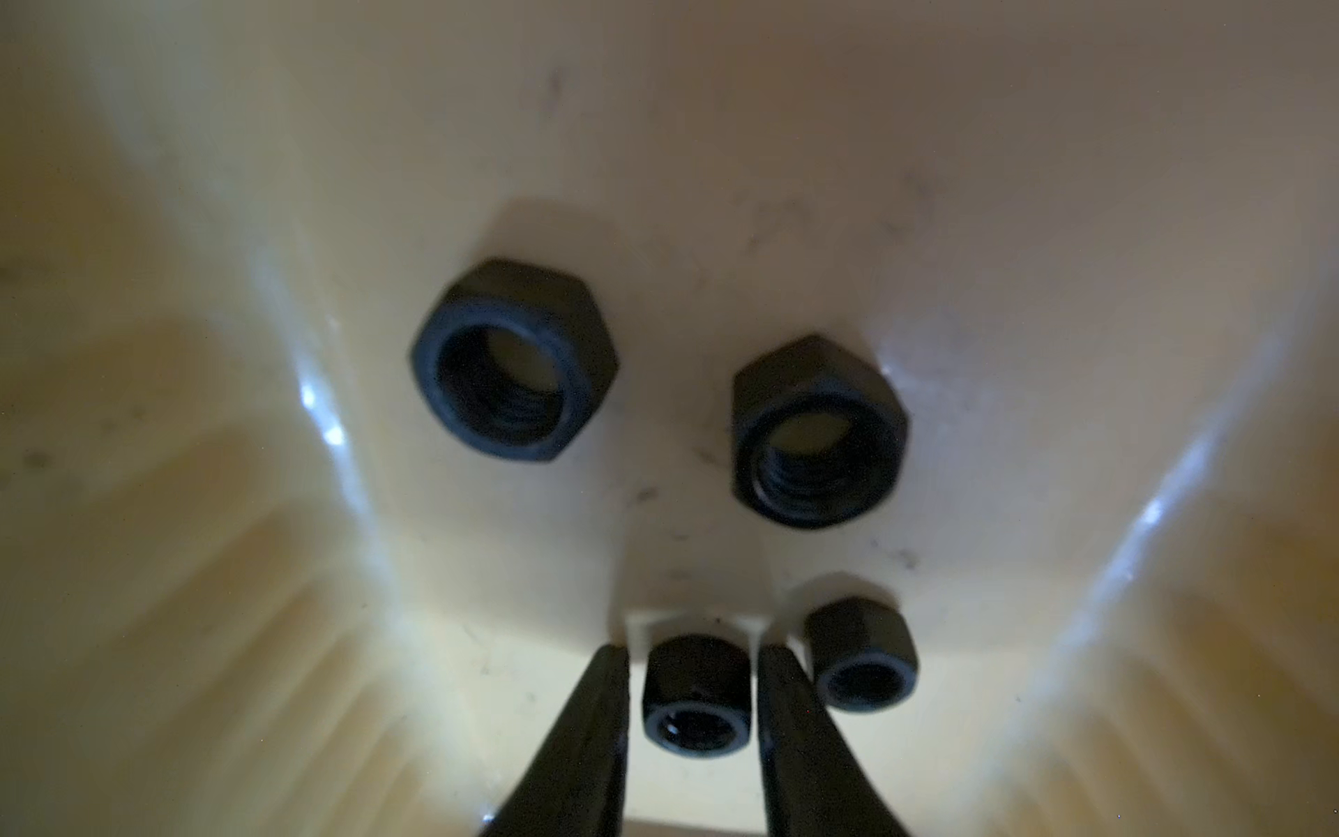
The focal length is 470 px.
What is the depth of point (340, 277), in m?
0.06
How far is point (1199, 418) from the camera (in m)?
0.06
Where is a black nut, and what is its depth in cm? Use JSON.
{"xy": [696, 702], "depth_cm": 8.2}
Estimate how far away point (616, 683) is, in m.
0.08
